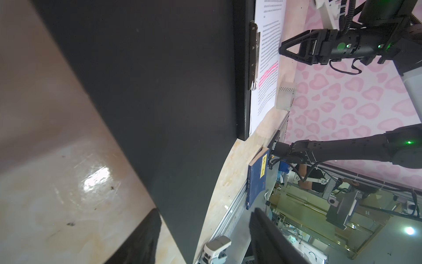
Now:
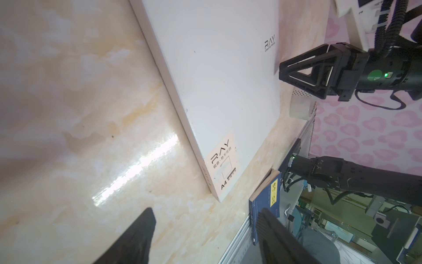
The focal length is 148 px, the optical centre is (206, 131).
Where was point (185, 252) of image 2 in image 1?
[216, 183]
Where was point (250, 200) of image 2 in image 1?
[250, 165]
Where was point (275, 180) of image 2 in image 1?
[265, 155]
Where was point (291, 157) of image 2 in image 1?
[274, 142]
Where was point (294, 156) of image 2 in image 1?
[276, 141]
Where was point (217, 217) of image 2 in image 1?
[233, 166]
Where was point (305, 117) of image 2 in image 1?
[286, 108]
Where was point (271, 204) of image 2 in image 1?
[261, 176]
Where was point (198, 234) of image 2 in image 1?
[223, 173]
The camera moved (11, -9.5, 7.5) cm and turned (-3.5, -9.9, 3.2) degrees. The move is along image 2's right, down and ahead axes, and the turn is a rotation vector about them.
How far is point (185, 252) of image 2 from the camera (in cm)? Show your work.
Match in image 1: (216, 183)
Lens distortion: small, but non-square pixels can throw off triangulation
Estimated depth ≈ 22.9 cm
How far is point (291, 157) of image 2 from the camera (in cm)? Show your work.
Match in image 1: (274, 142)
Lens distortion: small
Corrected for the turn = (274, 142) rotated by (3.5, 9.9, -3.2) degrees = (308, 129)
Disparity in y = 129 - 157 = -28 px
Pixels from centre = 129 - 131 = -2 px
Depth = (focal length * move down - pixels from centre * move ahead) / disparity = (148 * (-9.5) - (-2) * 7.5) / (-28) = (-1406 - (-15)) / (-28) = -1391 / (-28) = 49.7 cm
